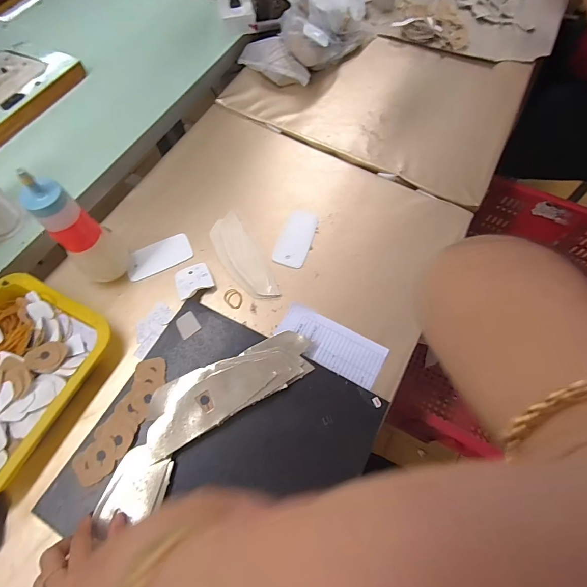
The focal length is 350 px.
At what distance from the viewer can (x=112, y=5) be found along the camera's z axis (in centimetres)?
77.2

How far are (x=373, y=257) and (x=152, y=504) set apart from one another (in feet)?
1.415

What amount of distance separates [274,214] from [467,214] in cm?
31.3

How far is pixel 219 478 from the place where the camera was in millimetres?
425

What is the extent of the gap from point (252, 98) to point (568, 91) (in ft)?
2.499

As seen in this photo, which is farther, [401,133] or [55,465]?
[401,133]

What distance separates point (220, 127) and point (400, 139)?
1.095 ft

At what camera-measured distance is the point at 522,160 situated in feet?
3.429

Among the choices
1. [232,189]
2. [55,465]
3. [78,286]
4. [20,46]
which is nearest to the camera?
[55,465]

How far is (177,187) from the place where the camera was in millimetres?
592

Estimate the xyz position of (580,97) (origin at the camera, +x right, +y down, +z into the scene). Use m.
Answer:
(0.666, -0.459, 0.832)

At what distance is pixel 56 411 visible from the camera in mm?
424

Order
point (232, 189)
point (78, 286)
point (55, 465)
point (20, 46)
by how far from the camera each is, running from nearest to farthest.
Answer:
point (55, 465) → point (78, 286) → point (232, 189) → point (20, 46)

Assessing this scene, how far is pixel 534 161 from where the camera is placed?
1.023m

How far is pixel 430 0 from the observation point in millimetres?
795

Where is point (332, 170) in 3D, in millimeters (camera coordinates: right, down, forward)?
(68, -218, 618)

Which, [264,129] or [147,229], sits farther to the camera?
[264,129]

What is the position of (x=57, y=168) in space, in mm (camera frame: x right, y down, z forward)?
(-470, -249, 671)

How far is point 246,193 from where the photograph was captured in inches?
23.22

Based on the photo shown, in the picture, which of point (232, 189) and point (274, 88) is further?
point (274, 88)

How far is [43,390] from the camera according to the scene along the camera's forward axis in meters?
0.437

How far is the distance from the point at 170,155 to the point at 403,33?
22.64 inches

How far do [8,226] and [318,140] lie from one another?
0.534m
